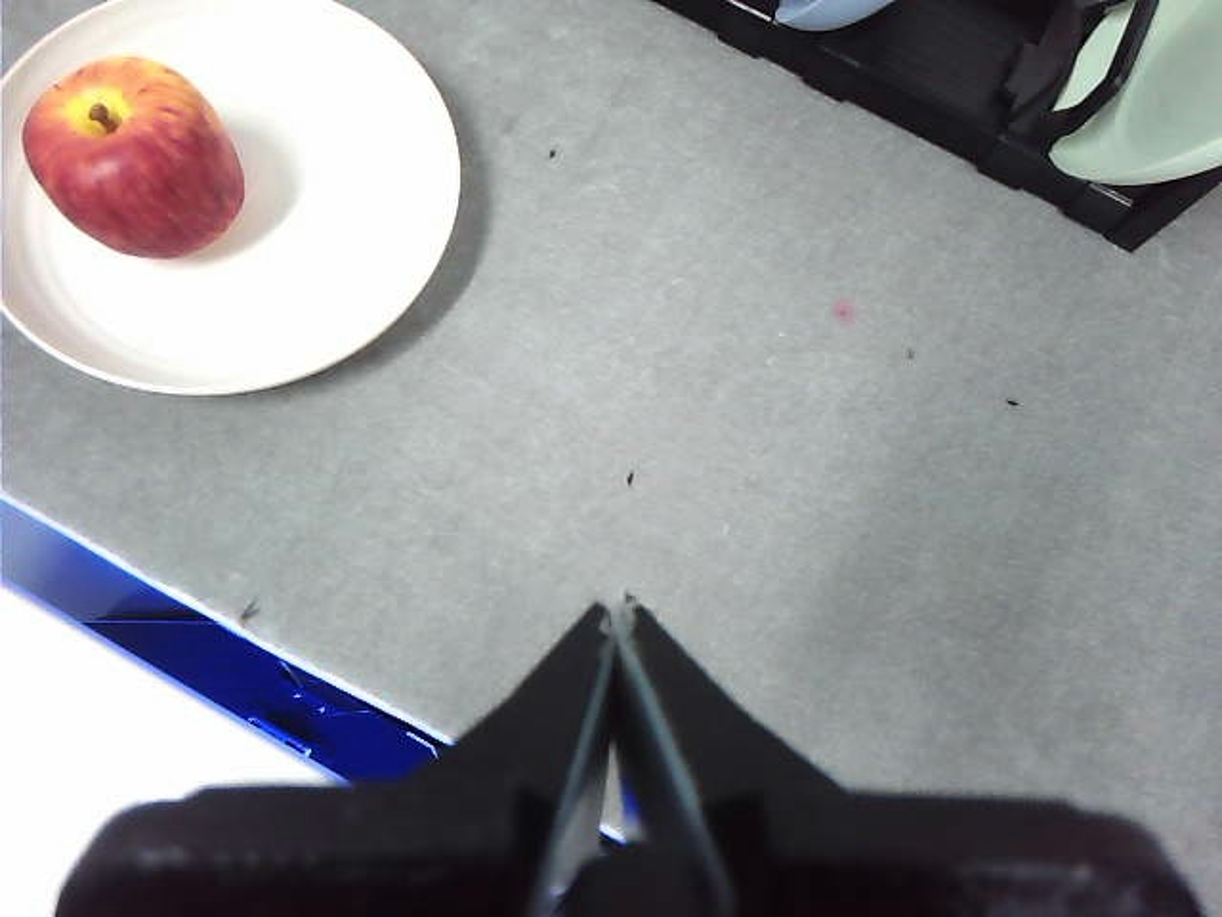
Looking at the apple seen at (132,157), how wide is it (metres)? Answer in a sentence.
That'd be about 0.067 metres.
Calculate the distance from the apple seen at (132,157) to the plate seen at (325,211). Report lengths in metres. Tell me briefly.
About 0.093 metres.
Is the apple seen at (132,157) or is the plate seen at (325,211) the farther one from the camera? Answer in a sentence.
The plate is deeper.
